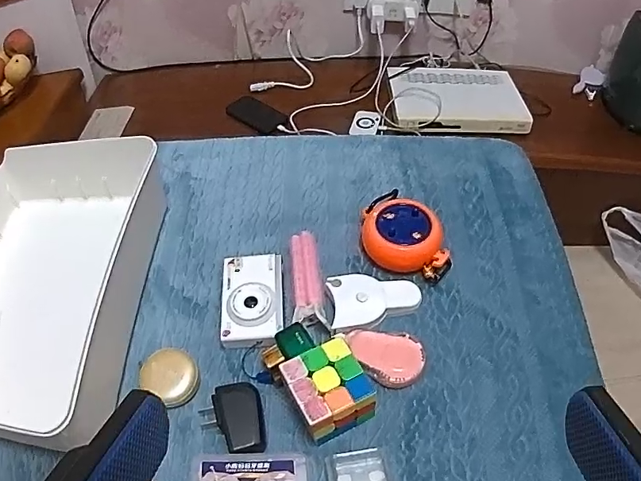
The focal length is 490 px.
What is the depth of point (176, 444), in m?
0.357
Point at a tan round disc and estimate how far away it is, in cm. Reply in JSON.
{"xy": [169, 374], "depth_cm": 37.7}
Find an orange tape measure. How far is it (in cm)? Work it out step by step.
Location: (403, 238)
Opposite edges: (362, 215), (449, 260)
Span in the image = √((449 − 362)² + (260 − 215)²) = 98 px
Physical span ≈ 9.4 cm
Depth = focal length × physical span / span in the image = 490 × 9.4 / 98 = 47.0 cm
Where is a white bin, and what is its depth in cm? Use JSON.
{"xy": [28, 295], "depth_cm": 43.1}
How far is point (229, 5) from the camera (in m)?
1.119
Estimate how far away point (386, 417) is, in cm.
37.9
